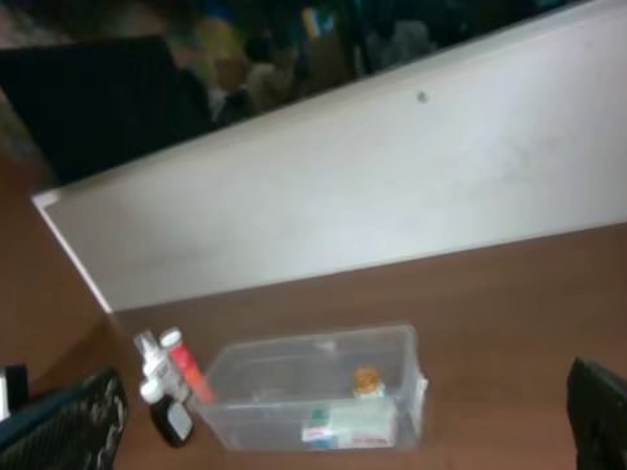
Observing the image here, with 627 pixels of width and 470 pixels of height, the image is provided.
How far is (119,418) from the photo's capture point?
9.3cm

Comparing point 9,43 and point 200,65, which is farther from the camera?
point 9,43

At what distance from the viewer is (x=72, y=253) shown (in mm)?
1256

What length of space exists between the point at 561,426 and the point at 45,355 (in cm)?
118.4

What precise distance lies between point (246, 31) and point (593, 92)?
688 millimetres

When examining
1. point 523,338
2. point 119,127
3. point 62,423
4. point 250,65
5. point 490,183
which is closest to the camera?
point 62,423

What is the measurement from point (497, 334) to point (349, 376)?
235 millimetres

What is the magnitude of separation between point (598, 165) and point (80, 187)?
1.21 metres

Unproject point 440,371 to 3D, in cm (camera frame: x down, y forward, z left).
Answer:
(20.1, 61.6, -18.8)

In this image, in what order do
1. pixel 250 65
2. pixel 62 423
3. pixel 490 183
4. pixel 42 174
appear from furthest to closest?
pixel 42 174 → pixel 250 65 → pixel 490 183 → pixel 62 423

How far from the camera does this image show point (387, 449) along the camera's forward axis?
0.53 metres

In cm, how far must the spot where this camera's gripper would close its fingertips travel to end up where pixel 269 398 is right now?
65.5

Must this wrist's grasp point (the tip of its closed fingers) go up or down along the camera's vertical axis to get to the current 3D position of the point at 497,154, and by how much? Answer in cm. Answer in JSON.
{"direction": "up", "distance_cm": 18.7}

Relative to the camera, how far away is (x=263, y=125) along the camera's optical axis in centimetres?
90.8

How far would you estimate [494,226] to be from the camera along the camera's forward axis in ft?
2.81

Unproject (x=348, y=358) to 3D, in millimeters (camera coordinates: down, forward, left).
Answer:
(185, 633, -52)

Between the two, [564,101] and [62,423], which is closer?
[62,423]

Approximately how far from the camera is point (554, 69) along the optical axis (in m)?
0.70

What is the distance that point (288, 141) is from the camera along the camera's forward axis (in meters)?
0.91

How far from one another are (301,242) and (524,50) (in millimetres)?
595

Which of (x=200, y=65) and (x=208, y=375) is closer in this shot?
(x=208, y=375)

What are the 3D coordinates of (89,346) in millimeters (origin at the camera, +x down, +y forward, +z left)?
(297, 1143, 594)

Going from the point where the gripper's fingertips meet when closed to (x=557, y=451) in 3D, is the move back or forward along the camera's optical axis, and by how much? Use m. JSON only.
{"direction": "forward", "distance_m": 0.356}

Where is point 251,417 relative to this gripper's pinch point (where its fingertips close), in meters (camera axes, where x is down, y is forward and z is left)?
(0.207, 0.469, 0.085)

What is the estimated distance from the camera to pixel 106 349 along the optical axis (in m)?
1.09

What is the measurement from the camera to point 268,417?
55.3 centimetres

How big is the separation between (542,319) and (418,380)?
0.23m
